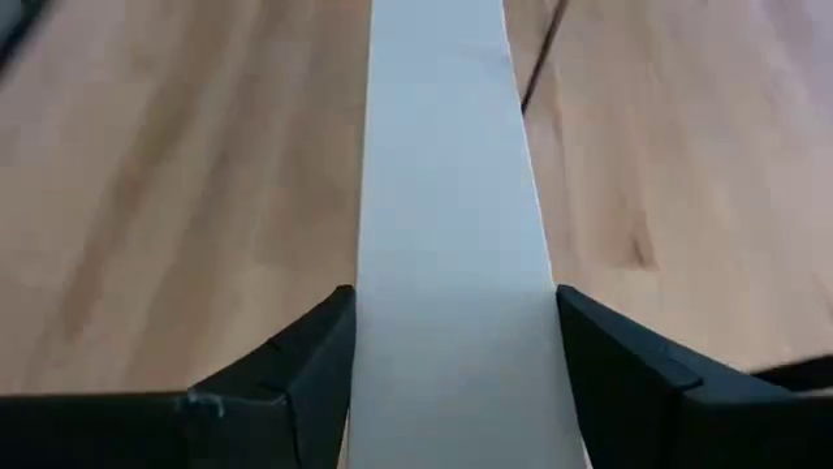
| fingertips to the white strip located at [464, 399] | 2.7 centimetres |
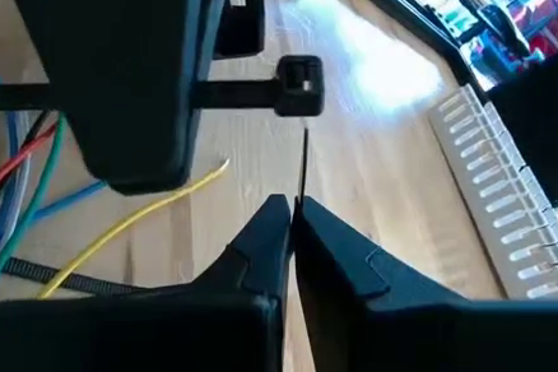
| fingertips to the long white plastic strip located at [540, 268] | 29.6 centimetres |
